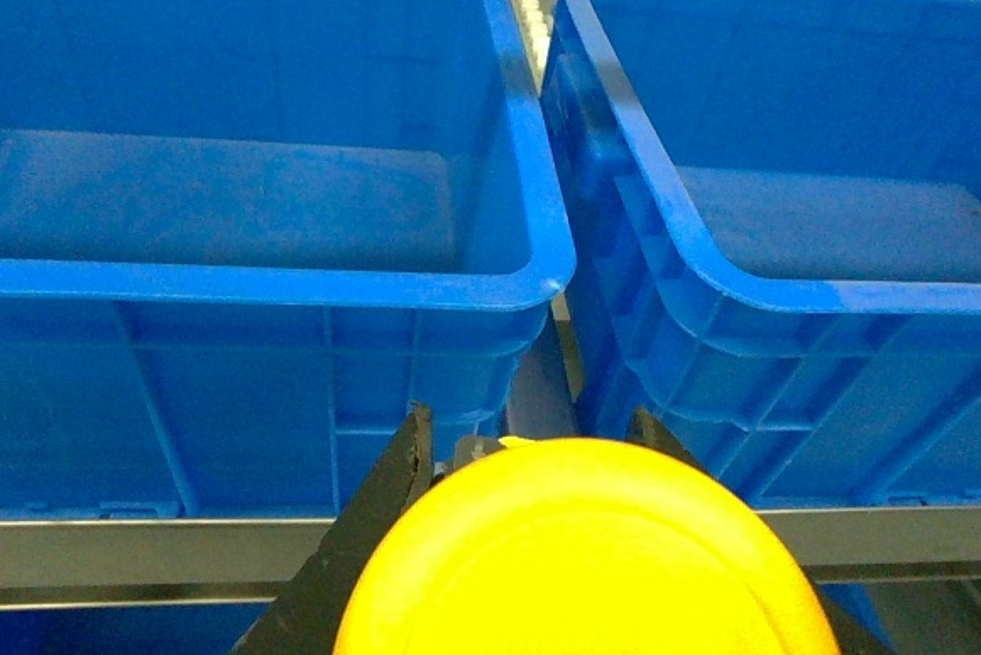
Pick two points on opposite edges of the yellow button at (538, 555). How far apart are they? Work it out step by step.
True size ≈ 4.4 cm
Edges: (374, 555), (790, 555)
Apparent size = 790 - 374 = 416 px
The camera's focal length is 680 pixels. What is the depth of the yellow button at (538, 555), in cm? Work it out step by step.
Distance = focal length × true size / apparent size = 680 × 4.4 / 416 = 7.2 cm
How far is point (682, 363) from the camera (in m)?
0.265
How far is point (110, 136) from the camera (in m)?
0.506
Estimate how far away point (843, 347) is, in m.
0.252
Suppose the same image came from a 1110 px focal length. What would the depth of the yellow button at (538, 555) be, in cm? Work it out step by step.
Distance = focal length × true size / apparent size = 1110 × 4.4 / 416 = 11.7 cm
